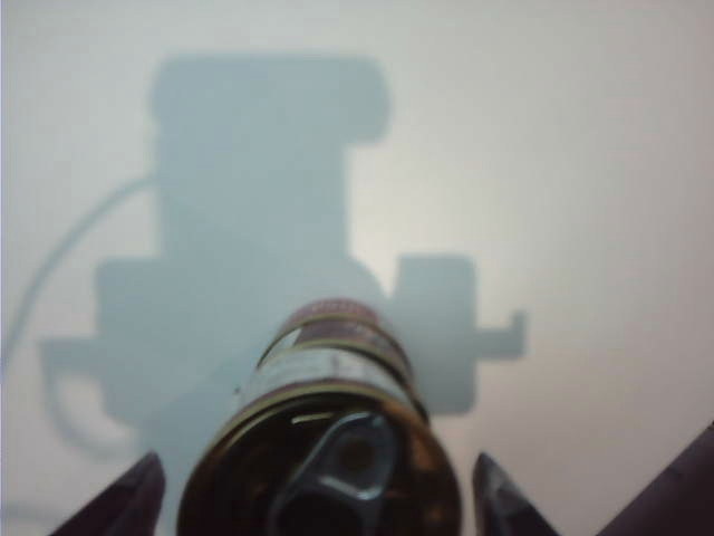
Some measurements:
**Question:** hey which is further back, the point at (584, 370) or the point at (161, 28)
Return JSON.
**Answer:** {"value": "point at (584, 370)"}

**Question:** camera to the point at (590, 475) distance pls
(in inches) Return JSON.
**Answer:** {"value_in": 8.4}

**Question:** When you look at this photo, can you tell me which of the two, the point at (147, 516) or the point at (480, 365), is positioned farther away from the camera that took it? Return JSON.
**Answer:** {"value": "point at (480, 365)"}

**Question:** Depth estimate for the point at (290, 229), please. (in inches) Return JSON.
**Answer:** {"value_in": 7.5}

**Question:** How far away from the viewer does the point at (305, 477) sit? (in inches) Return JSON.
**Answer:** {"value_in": 3.6}

